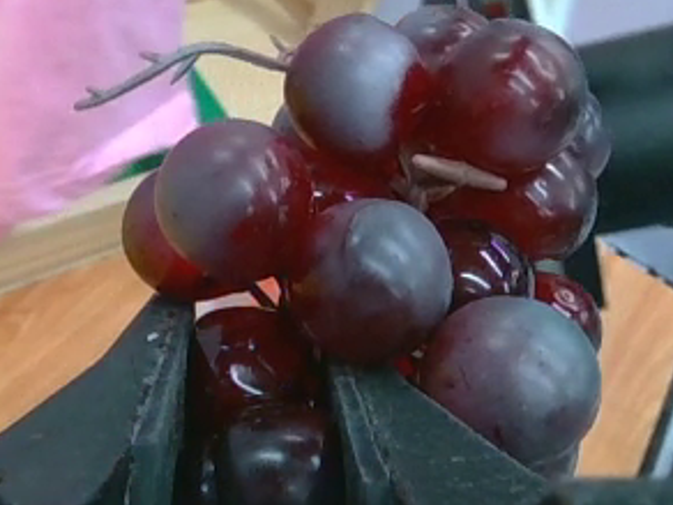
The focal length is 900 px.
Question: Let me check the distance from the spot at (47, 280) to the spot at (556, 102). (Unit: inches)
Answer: approx 19.2 inches

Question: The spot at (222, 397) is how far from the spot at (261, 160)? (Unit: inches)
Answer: roughly 1.2 inches

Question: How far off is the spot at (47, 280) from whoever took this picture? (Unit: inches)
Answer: About 22.0 inches.

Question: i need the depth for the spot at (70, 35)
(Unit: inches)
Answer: About 12.5 inches.

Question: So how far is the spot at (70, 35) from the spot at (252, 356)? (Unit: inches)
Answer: Around 9.4 inches.

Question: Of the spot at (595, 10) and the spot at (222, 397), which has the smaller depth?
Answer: The spot at (222, 397) is closer to the camera.

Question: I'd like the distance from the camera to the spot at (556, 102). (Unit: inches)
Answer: I'd estimate 4.8 inches.

